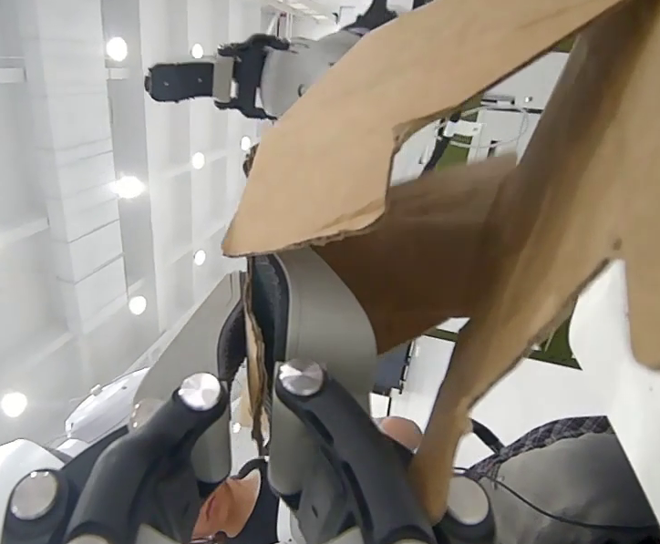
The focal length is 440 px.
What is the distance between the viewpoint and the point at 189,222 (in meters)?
6.095

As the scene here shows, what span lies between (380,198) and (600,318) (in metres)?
0.512

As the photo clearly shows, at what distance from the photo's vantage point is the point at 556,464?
72.2 cm

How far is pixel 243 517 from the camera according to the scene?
83.6 cm

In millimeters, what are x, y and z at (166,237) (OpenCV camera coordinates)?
(-2280, -475, 5730)

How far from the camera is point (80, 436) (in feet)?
1.486

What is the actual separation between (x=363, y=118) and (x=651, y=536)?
0.766 m

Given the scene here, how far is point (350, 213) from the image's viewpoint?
89 mm

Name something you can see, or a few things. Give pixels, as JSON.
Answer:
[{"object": "carton", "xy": [564, 154]}]

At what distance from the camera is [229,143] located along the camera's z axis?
667.6 centimetres

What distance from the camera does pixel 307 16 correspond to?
23.545 ft

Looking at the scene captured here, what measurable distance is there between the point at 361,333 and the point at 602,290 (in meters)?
0.506

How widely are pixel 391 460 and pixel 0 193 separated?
200.93 inches

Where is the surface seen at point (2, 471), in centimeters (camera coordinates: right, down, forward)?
(-28.8, 17.7, 34.1)

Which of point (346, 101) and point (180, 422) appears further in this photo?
point (346, 101)

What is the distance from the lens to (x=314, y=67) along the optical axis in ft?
0.804

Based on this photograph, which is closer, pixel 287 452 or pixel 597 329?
pixel 287 452

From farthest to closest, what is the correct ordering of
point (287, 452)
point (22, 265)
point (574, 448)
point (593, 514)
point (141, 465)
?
point (22, 265), point (574, 448), point (593, 514), point (287, 452), point (141, 465)
